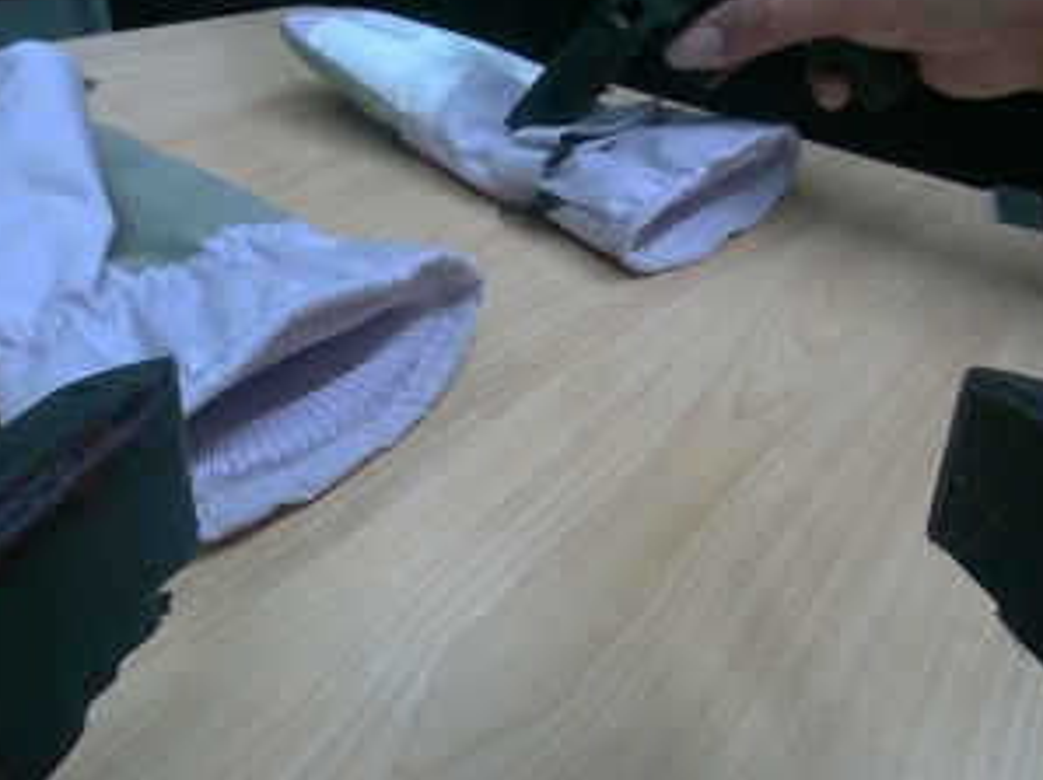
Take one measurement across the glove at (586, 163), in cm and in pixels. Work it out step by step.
Real span ~ 20.0 cm
Opposite edges: (348, 95), (765, 214)
Span in the image = sqrt((765 - 348)**2 + (214 - 95)**2) = 434 px
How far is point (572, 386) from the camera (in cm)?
21.6
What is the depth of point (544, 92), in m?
0.309
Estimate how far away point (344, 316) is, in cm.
17.6
